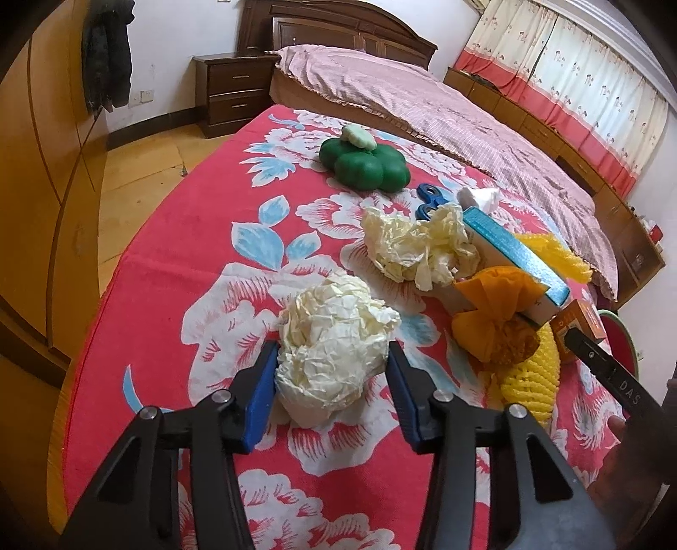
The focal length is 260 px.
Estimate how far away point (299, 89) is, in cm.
104.1
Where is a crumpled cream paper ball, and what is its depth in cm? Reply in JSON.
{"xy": [335, 338], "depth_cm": 9.5}
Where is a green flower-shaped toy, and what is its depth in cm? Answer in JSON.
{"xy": [364, 166], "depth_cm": 21.9}
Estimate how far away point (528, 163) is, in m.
0.891
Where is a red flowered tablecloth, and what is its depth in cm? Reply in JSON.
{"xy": [169, 274], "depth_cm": 14.1}
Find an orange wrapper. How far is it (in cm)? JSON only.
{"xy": [491, 313], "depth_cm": 13.3}
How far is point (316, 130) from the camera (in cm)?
30.5
